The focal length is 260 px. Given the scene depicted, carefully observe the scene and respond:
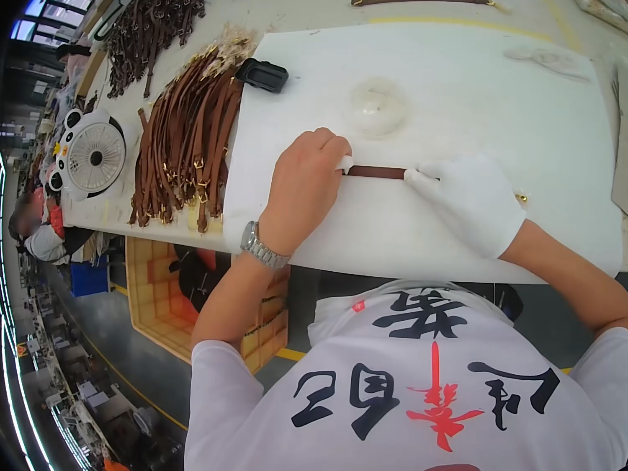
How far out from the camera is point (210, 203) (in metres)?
0.454

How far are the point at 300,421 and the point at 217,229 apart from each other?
362mm

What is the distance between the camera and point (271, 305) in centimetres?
107.4

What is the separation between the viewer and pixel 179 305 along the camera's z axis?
1473mm

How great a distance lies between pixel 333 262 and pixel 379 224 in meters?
0.093

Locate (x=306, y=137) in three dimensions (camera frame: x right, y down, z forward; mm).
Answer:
(-12, -125, 313)

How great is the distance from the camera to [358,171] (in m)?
0.350

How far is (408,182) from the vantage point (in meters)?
0.326

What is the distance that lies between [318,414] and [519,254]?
28.1 cm

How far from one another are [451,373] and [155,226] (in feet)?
2.106

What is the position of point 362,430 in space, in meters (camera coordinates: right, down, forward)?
(0.033, 0.155, 0.159)

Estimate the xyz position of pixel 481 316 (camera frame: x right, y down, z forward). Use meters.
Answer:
(0.205, 0.102, 0.259)

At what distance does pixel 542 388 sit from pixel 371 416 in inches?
6.43

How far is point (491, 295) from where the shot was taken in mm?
351

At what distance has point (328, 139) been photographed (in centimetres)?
30.5

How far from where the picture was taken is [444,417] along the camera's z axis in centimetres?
15.2

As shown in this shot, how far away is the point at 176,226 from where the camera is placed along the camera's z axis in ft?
1.681
